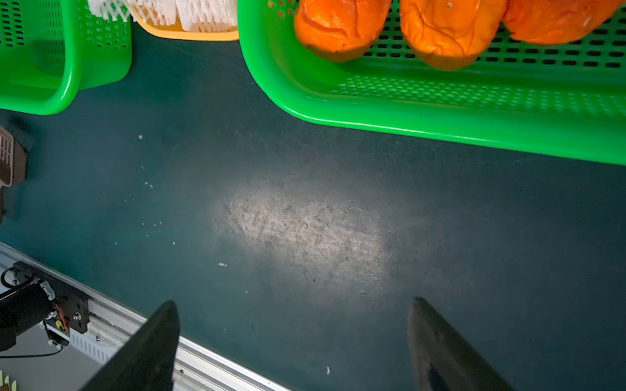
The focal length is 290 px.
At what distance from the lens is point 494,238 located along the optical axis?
0.882 feet

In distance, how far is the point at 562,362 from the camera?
0.922ft

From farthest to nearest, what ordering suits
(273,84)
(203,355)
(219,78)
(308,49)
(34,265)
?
(34,265) > (203,355) > (219,78) > (308,49) > (273,84)

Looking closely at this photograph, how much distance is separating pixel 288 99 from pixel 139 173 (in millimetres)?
297

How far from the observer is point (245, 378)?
40.8 cm

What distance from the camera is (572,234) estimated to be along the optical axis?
0.825ft

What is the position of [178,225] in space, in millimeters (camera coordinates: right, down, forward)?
(-181, 36, 379)

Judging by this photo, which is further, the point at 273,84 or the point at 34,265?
the point at 34,265

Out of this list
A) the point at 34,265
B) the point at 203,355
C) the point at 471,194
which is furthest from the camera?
the point at 34,265

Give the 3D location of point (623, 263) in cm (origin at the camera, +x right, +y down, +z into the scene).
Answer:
(23.0, 4.5, 24.7)

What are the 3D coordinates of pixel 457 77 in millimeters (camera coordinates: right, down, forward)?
(113, -88, 231)

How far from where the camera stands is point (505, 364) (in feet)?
0.97

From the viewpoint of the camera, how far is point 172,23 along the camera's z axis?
231 mm

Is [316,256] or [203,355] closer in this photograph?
[316,256]

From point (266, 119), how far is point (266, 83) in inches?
4.54

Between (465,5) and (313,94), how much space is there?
0.11 metres

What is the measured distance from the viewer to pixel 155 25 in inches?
9.24

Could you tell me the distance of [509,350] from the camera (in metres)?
0.29

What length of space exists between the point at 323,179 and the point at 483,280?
163mm

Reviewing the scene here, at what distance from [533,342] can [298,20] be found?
12.49 inches

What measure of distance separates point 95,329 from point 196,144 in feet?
1.30

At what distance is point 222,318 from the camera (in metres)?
0.40

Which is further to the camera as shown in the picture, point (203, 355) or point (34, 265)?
point (34, 265)
